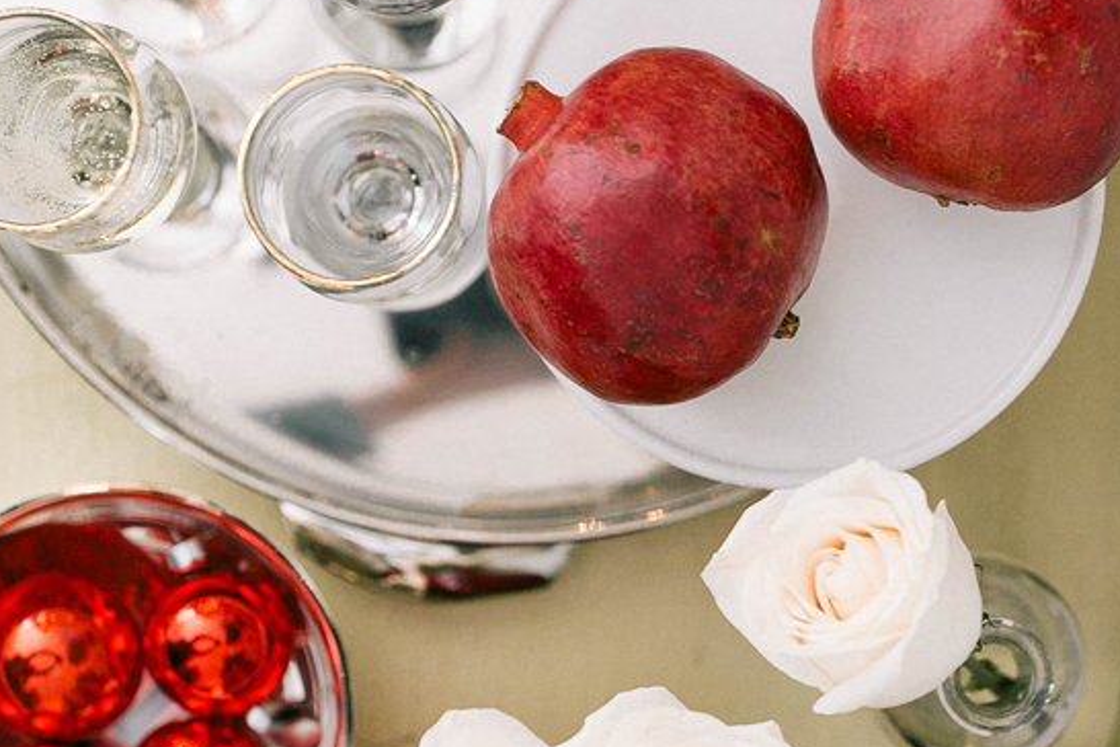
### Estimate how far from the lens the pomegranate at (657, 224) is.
0.464 m

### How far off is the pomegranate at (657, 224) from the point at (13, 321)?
0.238 m

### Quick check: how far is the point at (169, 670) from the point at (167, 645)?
0.008 m

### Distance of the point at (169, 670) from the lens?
0.547 m

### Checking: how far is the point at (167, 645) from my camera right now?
0.546 m

